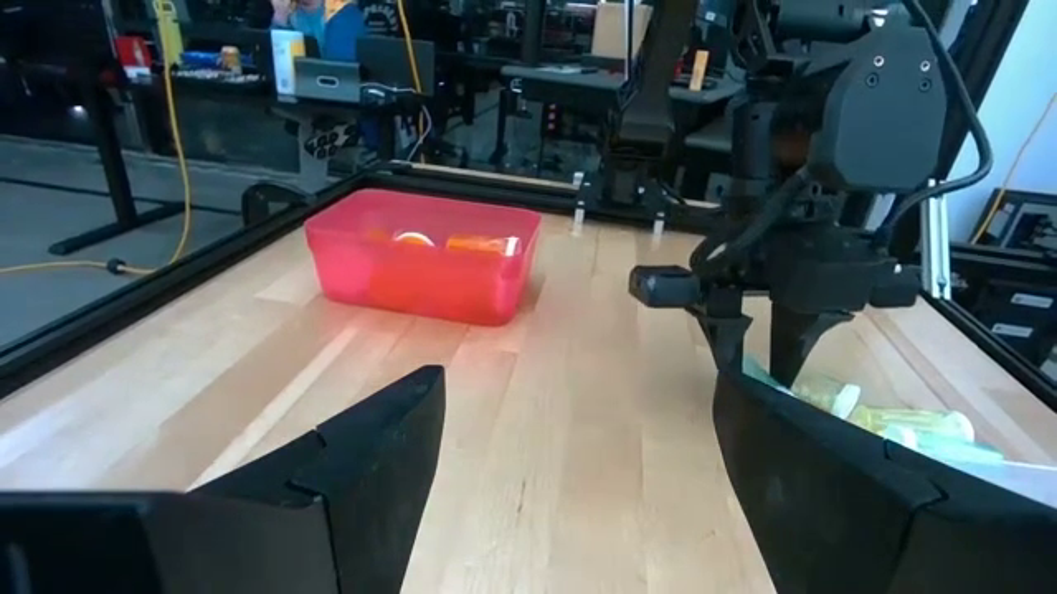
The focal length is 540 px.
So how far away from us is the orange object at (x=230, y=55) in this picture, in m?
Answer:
1.93
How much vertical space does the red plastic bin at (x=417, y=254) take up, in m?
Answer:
0.07
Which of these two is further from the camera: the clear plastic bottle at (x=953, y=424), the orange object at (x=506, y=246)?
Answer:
orange object
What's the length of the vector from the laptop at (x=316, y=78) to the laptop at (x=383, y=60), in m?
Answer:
0.36
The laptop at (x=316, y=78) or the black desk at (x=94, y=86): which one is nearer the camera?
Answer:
laptop
